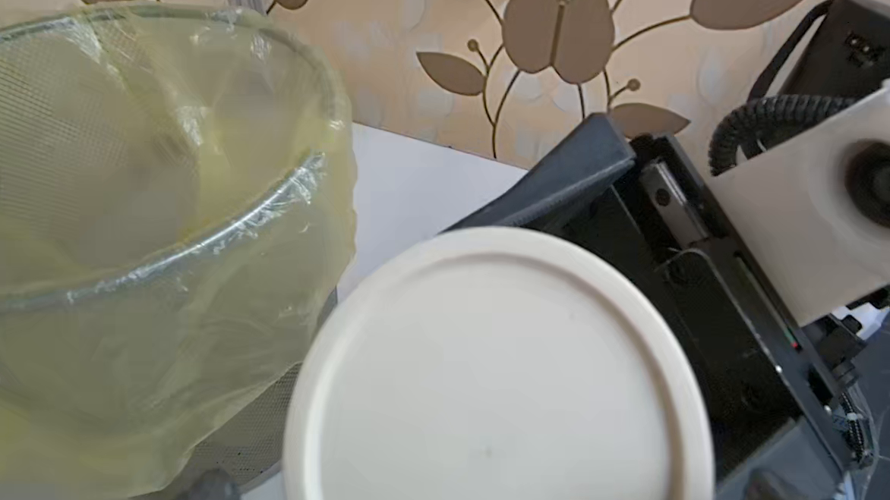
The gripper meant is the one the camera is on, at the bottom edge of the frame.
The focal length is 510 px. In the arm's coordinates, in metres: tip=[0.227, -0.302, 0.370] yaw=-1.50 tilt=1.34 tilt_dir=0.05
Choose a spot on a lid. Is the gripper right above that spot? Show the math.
Lid: at (497, 440)
Going straight down, the gripper lands at: (491, 497)
Gap right in the image ≈ 0.001 m
Gap up in the image ≈ 0.008 m
Image right, in the arm's axes = (cos(yaw), sin(yaw)) = (cos(-1.50), sin(-1.50)) = (0.071, -0.997)
Image up, in the arm's axes = (-sin(yaw), cos(yaw)) = (0.997, 0.071)
Move = gap right * image right + gap up * image up = 0.001 * (0.071, -0.997) + 0.008 * (0.997, 0.071) = (0.008, 0.000) m
Target = tip + move = (0.227, -0.302) + (0.008, 0.000) = (0.235, -0.302) m
Distance to move = sqrt(0.008^2 + 0.000^2) = 0.008 m
Lined up (within 0.02 m)? 0.008 < 0.02, so yes
